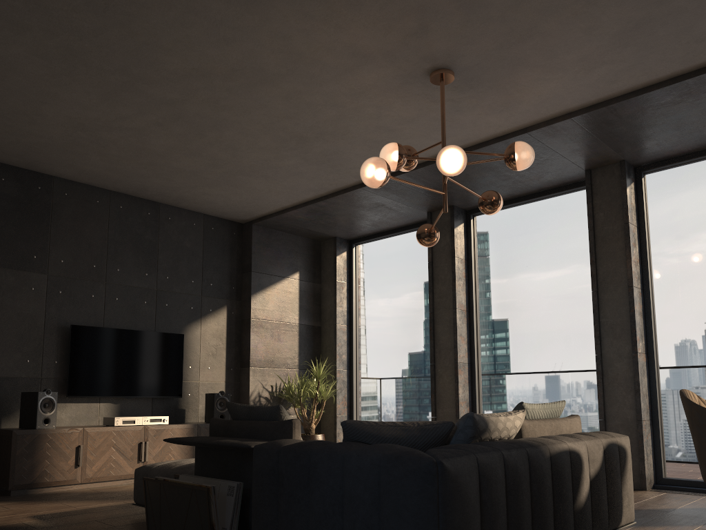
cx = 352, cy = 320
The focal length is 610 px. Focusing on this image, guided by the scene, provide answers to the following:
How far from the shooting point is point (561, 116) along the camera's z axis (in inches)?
193

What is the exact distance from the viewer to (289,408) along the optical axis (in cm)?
785

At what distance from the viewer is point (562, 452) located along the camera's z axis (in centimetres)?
295

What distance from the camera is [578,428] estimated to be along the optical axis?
3720mm

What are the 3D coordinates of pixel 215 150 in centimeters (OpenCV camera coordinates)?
(-125, -155, 555)

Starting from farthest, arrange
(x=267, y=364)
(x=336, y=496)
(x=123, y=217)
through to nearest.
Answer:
(x=267, y=364) > (x=123, y=217) > (x=336, y=496)

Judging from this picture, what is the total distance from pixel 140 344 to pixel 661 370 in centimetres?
522

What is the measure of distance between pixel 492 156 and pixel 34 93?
12.5 feet

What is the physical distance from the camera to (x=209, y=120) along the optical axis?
4964 millimetres

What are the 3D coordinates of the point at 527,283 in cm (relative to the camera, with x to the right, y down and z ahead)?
(189, -41, 658)

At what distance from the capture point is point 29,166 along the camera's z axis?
5917 mm

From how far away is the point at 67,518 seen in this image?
13.6 feet

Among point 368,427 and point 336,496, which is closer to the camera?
point 336,496

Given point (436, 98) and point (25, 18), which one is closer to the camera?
point (25, 18)

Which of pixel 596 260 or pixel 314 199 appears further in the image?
pixel 314 199

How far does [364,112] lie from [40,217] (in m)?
3.46

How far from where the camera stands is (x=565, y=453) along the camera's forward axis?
117 inches

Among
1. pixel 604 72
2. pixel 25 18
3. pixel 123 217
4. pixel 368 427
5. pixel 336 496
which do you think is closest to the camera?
pixel 336 496

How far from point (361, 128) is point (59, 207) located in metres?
3.26

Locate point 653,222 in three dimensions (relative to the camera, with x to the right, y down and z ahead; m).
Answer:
(2.83, -0.93, 5.74)

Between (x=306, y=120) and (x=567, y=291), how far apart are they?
3184 millimetres

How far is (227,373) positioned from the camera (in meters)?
7.44

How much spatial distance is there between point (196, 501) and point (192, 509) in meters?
0.07
